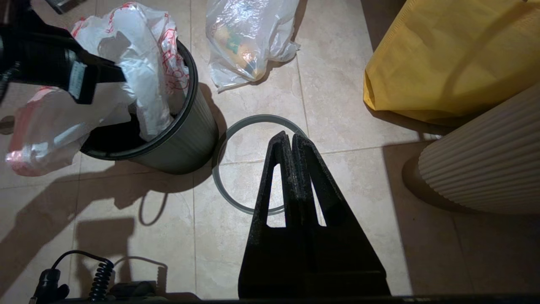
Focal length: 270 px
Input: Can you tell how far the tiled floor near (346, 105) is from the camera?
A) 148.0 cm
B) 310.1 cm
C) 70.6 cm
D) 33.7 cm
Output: C
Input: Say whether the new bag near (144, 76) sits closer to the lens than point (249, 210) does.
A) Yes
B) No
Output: A
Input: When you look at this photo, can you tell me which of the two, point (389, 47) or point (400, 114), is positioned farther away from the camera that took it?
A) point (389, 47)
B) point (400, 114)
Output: B
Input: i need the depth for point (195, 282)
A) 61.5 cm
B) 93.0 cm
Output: A
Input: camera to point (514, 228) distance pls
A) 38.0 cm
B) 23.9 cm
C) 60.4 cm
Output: C
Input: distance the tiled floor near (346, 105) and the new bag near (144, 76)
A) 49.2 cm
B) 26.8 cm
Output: A
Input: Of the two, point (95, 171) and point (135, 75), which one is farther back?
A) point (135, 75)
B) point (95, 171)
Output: B
